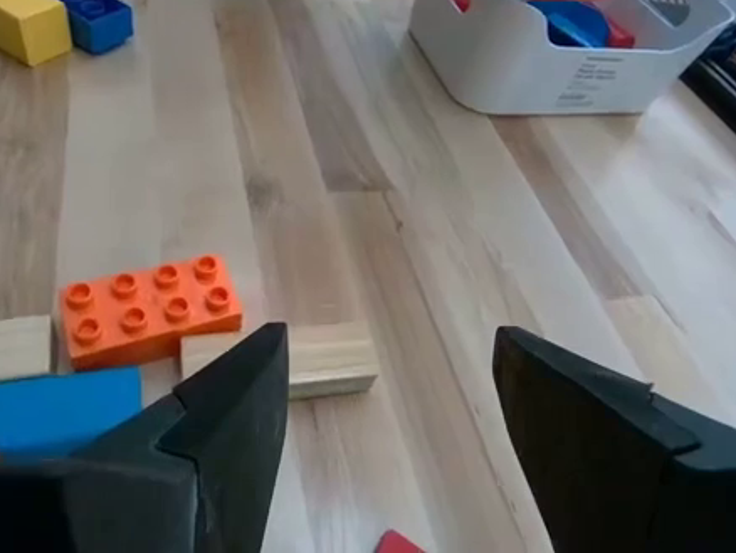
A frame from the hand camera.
more distant of the orange flat block at pixel (150, 305) / the blue block at pixel (10, 414):
the orange flat block
the orange flat block at pixel (150, 305) maximum length:
62mm
true width of the orange flat block at pixel (150, 305):
35mm
3D distance between the tan bar at pixel (310, 357) and the yellow block at pixel (5, 10):
251mm
deeper of the yellow block at pixel (5, 10) and the tan bar:
the yellow block
